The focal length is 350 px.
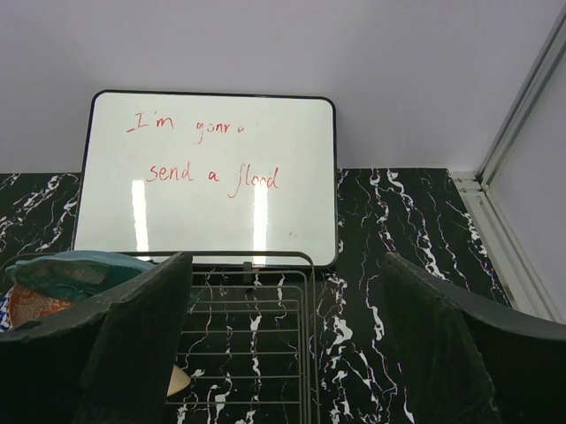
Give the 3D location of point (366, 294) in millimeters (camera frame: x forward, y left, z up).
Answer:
(532, -123, -121)

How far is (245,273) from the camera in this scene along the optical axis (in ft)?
1.729

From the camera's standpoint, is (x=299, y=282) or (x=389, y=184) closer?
(x=299, y=282)

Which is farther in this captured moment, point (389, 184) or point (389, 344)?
point (389, 184)

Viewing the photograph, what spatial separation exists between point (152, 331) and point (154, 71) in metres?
0.570

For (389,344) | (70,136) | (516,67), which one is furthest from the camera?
(70,136)

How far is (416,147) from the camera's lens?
27.26 inches

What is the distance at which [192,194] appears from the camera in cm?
55.9

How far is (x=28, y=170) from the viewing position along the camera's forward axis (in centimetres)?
73.8

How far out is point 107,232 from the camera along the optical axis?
0.538 m

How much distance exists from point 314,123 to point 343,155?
137mm

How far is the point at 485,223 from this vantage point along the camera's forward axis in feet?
2.103

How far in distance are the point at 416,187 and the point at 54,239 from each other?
68.8 cm

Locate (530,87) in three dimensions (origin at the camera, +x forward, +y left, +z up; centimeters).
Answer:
(57.8, -41.1, 21.6)

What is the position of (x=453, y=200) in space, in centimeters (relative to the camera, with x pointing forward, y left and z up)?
(66.4, -32.1, 3.0)

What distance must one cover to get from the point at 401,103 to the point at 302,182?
23.8 centimetres

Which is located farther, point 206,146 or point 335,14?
point 206,146

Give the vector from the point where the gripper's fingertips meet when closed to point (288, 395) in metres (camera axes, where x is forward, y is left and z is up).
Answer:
(0.289, -0.005, -0.209)

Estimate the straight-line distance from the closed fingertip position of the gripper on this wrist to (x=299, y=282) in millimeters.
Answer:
408

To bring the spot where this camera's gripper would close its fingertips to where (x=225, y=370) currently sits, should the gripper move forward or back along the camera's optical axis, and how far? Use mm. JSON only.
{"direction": "forward", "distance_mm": 311}

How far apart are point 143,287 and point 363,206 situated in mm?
588

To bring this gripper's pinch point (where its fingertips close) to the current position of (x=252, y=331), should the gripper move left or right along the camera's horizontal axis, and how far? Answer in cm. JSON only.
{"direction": "left", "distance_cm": 4.7}

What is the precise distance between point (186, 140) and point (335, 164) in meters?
0.254

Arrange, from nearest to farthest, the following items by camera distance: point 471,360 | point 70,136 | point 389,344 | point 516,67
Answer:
point 471,360 → point 389,344 → point 516,67 → point 70,136

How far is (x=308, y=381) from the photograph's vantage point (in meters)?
0.443

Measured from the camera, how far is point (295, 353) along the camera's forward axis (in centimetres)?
47.3

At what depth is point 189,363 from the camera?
467 mm
